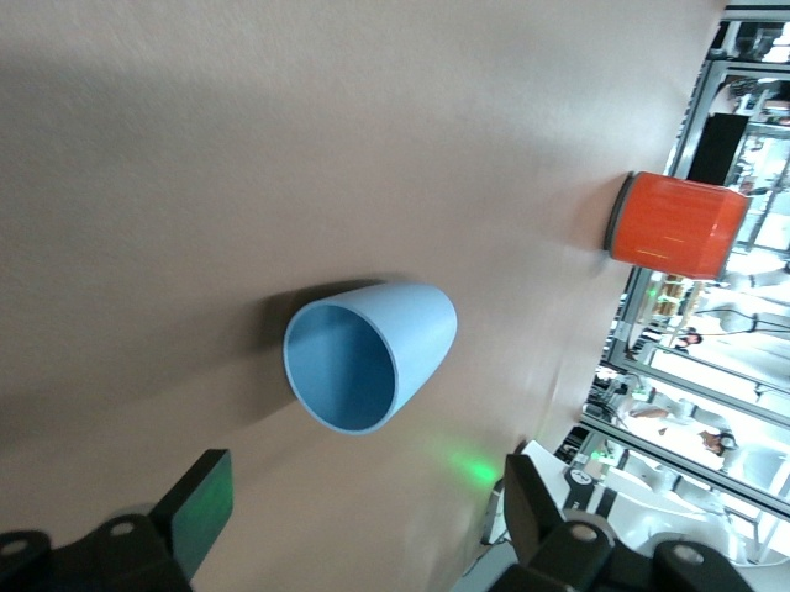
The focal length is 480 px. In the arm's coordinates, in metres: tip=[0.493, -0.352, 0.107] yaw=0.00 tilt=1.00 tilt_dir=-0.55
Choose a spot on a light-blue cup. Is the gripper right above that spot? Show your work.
Light-blue cup: pixel (363, 348)
Where the gripper would land: (183, 362)
Error right in the image ≈ 0.112 m
Error up in the image ≈ -0.056 m (as if seen from straight overhead; perspective puts the point's pixel above the landing spot)
Image right, in the arm's axes = (cos(yaw), sin(yaw)) = (cos(0.00), sin(0.00)) = (1.000, 0.000)
Image up, in the arm's axes = (-sin(yaw), cos(yaw)) = (0.000, 1.000)
Move = error right * image right + error up * image up = 0.112 * (1.000, 0.000) + (-0.056) * (0.000, 1.000) = (0.112, -0.056) m
Target = tip + move = (0.493, -0.352) + (0.112, -0.056) = (0.605, -0.408) m
Distance to move = sqrt(0.112^2 + (-0.056)^2) = 0.125 m
Lined up (within 0.02 m)? 0.125 >= 0.02, so no
